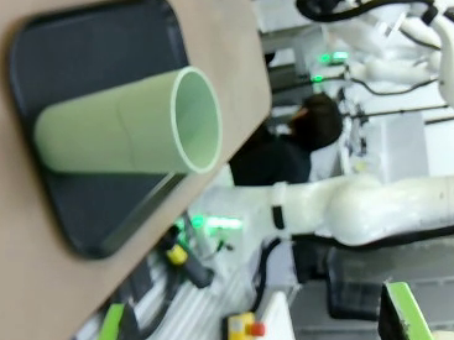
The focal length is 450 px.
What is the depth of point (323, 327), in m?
3.408
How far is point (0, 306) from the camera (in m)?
0.342
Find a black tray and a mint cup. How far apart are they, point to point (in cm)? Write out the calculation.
Black tray: pixel (69, 53), depth: about 45.3 cm
Mint cup: pixel (152, 125), depth: about 33.2 cm
Gap across the image: about 13.6 cm
Depth gap = 45.3 - 33.2 = 12.1 cm
Straight-line distance = sqrt(gap across the image^2 + depth gap^2) = sqrt(13.6^2 + 12.1^2) = 18.2 cm
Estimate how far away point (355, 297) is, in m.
3.097
